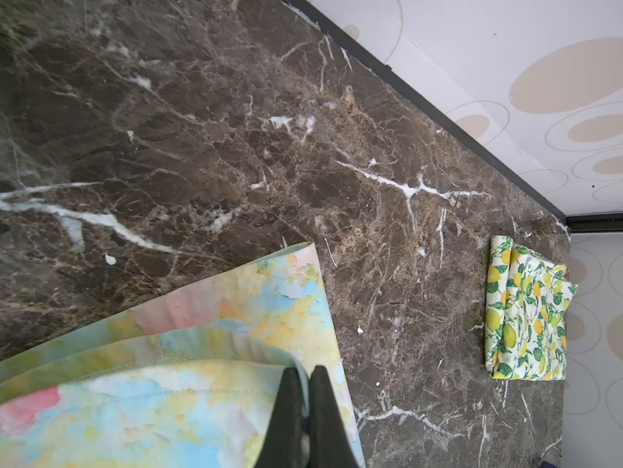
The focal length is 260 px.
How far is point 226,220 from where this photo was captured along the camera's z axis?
0.189 meters

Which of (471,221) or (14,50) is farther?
(471,221)

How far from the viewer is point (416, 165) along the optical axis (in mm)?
304

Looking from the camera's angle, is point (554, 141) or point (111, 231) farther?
point (554, 141)

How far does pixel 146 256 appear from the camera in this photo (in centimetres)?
16.2

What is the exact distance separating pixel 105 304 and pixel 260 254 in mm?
99

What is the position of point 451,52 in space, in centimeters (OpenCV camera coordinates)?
(15.2, -18.4, 29.2)

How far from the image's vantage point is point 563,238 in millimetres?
533

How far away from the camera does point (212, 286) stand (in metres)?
0.179

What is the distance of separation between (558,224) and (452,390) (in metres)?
0.412

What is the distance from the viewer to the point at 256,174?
0.664ft

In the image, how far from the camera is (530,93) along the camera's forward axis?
1.067ft

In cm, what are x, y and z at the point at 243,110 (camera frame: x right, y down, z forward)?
(-5.2, -8.8, 19.9)

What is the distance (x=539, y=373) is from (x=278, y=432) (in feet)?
1.597

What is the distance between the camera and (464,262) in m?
0.349

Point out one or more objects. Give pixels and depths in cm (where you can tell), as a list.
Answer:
- cream lemon-print skirt (526, 312): 38.9 cm
- pastel skirt (134, 413)

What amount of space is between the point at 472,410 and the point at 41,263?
461 mm

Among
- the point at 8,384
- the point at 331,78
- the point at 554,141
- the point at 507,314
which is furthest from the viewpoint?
the point at 554,141
